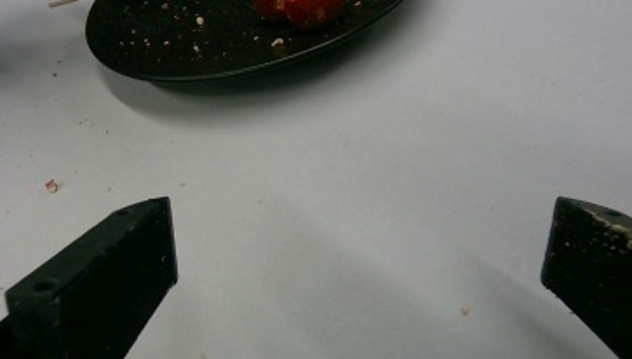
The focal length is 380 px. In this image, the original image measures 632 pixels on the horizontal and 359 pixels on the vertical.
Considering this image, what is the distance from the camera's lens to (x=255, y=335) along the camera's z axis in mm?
119

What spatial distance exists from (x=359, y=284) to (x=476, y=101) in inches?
3.67

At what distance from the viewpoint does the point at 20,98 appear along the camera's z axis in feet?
0.755

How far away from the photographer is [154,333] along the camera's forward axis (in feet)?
0.413

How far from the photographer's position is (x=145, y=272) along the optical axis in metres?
0.078

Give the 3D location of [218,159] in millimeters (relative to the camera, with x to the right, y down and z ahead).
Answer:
(-43, -9, 167)

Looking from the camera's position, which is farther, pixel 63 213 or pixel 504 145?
pixel 63 213

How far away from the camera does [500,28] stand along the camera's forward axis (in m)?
0.184

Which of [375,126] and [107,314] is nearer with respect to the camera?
[107,314]

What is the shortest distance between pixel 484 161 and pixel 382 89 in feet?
0.192

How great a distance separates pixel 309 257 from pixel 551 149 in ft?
0.320

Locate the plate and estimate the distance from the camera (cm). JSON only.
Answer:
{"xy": [181, 44], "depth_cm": 20.7}

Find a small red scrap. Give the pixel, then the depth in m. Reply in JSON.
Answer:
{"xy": [49, 185], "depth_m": 0.179}

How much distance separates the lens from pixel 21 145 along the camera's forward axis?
201 mm

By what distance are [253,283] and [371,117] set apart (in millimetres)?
85

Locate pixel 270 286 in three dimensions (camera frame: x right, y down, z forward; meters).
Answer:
(-0.015, 0.036, 0.128)

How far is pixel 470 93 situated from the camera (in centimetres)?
16.2

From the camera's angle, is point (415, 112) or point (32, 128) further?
point (32, 128)

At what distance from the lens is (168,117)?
19.2 centimetres
